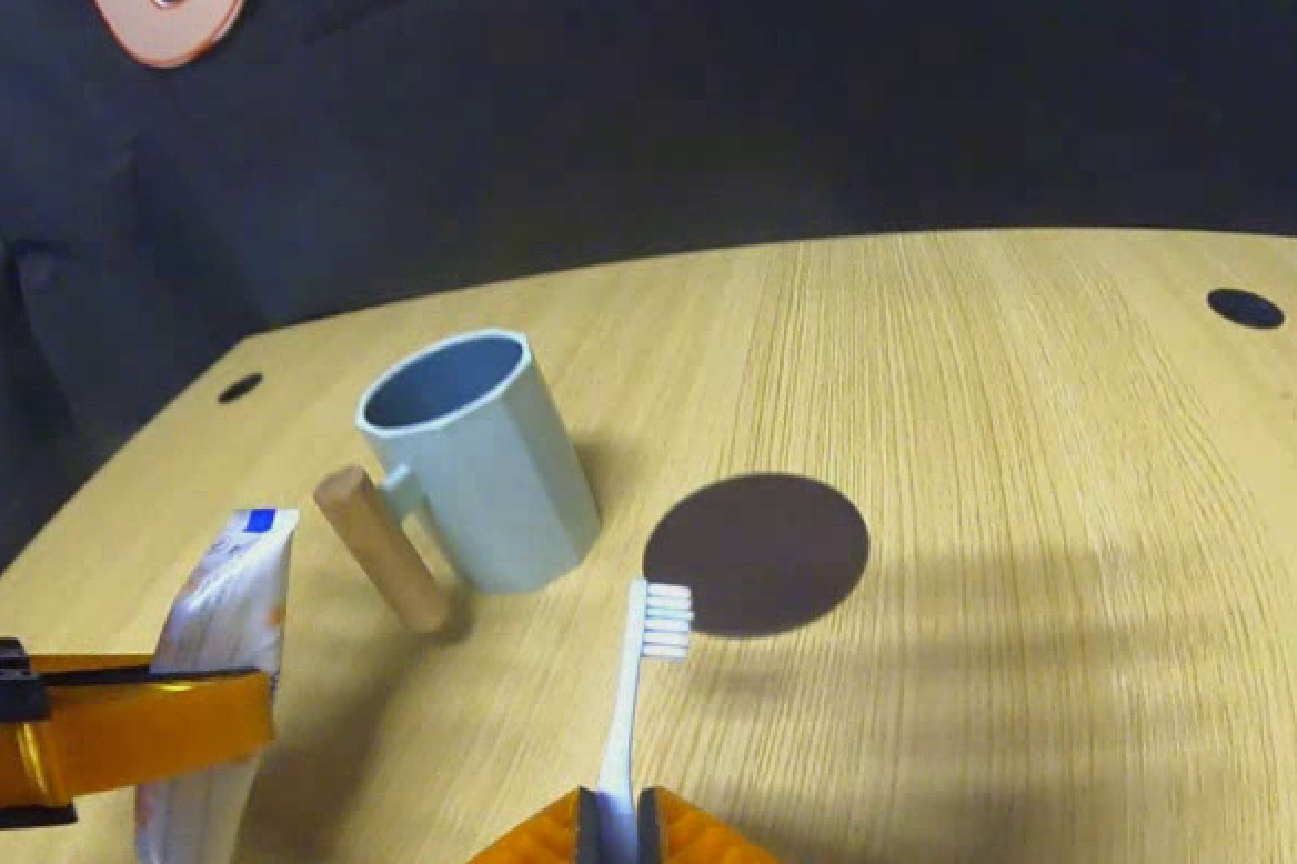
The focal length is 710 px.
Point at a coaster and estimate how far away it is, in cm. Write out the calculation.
Position in the image: (760, 554)
Opposite edges: (645, 556), (867, 556)
Size in the image = 867 - 645 = 222 px
Physical size ≈ 9.1 cm
Distance = focal length × physical size / size in the image = 710 × 9.1 / 222 = 29.1 cm
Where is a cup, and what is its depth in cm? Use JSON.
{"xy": [483, 456], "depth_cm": 25.5}
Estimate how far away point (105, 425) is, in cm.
71.2
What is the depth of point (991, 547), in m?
0.245
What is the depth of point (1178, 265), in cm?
34.1
